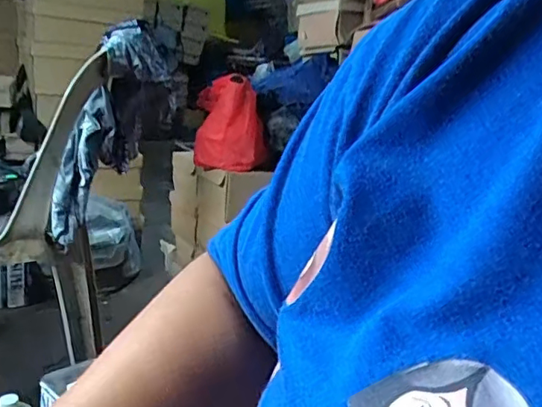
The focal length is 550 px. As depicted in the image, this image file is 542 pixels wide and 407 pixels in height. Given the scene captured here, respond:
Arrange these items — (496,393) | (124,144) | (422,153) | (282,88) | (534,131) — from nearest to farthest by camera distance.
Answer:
(496,393)
(534,131)
(422,153)
(124,144)
(282,88)

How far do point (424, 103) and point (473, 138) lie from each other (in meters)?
0.020

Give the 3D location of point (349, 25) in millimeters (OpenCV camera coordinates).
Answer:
(175, -399, 1252)

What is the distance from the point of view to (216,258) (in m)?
0.338

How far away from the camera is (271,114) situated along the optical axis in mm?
1169

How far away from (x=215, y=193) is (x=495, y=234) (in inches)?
38.42

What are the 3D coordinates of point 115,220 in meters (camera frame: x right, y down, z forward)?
(-0.481, 0.053, 1.684)

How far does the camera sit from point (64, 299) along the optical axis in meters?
1.037

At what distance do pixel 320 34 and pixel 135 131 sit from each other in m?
0.585

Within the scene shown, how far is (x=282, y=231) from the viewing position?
27.5 centimetres

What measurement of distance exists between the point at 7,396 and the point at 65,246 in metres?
0.273

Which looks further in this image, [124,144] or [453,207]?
[124,144]

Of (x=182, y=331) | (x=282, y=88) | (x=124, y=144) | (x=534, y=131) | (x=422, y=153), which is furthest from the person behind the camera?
(x=282, y=88)

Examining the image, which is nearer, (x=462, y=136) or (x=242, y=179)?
(x=462, y=136)

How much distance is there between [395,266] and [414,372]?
0.038m

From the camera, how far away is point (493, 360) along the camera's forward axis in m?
0.153

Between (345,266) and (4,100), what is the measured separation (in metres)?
1.827

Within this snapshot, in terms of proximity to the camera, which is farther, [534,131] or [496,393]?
[534,131]

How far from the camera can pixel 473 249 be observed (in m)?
0.172

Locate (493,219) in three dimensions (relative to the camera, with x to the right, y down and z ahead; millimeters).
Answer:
(68, 5, 171)

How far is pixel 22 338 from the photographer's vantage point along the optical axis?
4.359ft

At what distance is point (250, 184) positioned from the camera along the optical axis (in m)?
1.138

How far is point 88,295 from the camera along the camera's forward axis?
1.066 metres
